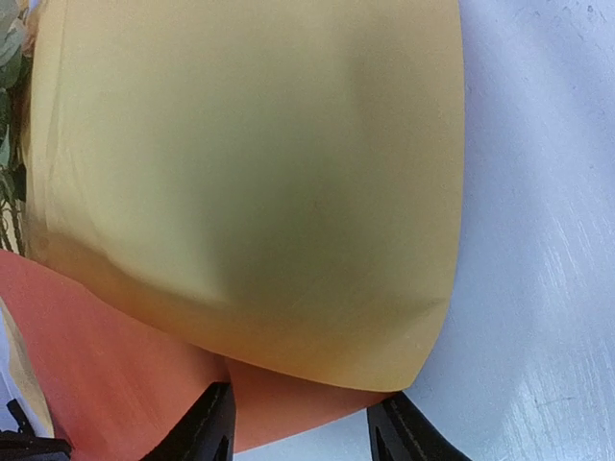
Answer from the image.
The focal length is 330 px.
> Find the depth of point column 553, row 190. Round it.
6 centimetres.
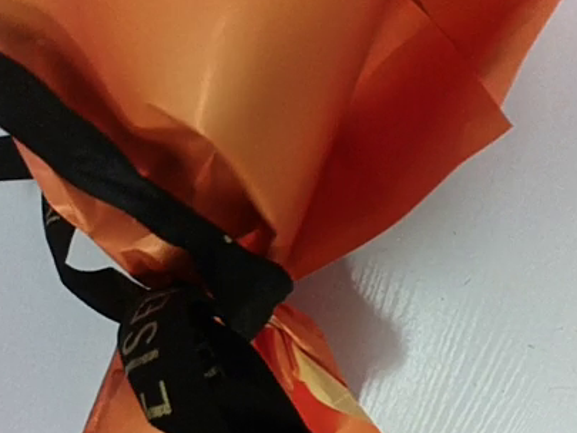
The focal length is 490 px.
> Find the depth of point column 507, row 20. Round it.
13 centimetres.
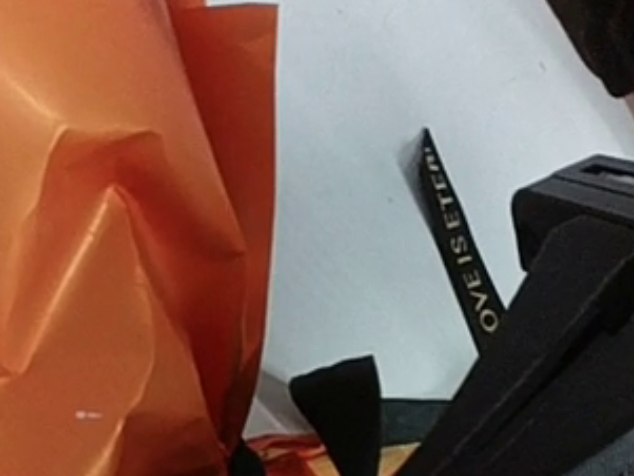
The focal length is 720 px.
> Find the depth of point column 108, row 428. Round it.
11 centimetres.
